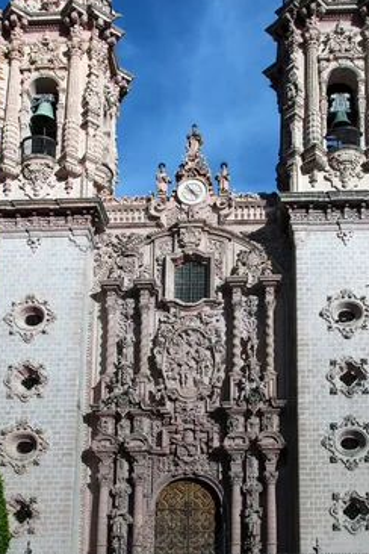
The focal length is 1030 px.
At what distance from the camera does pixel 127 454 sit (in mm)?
29684

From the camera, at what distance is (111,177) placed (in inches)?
1409

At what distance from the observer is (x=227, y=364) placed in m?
30.8

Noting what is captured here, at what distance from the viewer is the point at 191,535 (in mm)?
29512

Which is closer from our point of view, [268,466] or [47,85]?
[268,466]

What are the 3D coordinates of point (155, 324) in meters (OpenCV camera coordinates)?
(-0.90, 1.45, 31.52)

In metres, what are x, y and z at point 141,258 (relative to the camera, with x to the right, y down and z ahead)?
(-1.36, -0.60, 32.54)

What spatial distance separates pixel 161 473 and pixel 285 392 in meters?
4.30

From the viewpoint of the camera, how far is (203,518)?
29.6 m

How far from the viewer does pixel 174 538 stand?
2952cm

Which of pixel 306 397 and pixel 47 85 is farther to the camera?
pixel 47 85

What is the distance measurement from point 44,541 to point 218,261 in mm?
9860

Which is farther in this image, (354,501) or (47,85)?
(47,85)

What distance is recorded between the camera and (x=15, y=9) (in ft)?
113

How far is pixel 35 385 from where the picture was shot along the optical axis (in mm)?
30082

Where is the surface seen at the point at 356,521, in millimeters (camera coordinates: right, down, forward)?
(4584, 6522, 27841)

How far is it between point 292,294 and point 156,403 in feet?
17.1

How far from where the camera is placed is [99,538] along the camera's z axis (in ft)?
95.0

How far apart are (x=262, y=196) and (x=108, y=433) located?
9.02 m

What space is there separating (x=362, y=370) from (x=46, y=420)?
29.8 ft

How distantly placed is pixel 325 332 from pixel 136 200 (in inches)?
303
